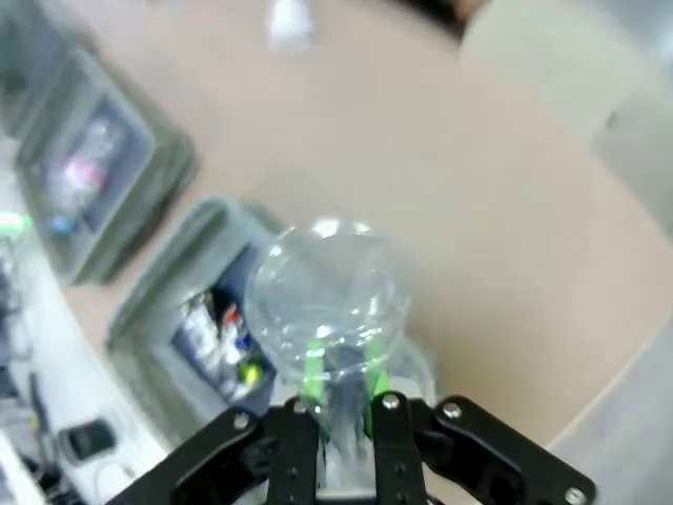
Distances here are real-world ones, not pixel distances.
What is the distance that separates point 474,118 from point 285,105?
20.3cm

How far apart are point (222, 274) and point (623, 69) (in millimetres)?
1571

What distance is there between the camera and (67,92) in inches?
17.49

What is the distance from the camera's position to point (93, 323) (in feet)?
1.500

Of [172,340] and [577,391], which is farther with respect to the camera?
[172,340]

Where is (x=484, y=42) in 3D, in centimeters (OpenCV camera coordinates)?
(56.3, -81.8, 120.3)

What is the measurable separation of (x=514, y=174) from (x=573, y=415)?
24.3 cm

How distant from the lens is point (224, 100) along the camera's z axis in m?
0.425

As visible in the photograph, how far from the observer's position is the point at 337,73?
1.276 feet

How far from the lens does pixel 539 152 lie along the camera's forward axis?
327 mm

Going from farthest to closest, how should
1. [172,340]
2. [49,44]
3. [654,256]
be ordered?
[49,44] → [172,340] → [654,256]

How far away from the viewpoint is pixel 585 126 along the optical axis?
42.45 inches

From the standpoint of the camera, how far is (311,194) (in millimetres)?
385

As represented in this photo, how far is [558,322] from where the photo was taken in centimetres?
31.4

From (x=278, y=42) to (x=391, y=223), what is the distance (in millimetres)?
264

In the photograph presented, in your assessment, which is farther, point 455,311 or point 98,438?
point 98,438

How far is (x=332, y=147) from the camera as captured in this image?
0.383m

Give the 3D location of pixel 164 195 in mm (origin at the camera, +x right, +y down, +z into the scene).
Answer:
(-193, -75, 406)

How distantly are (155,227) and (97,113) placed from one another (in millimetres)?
240

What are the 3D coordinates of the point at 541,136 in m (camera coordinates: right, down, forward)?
(0.204, -0.123, 0.327)

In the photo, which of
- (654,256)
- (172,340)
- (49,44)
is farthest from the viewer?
(49,44)

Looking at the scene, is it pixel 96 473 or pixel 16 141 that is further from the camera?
pixel 96 473

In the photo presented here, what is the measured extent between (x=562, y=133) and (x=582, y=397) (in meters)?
0.260
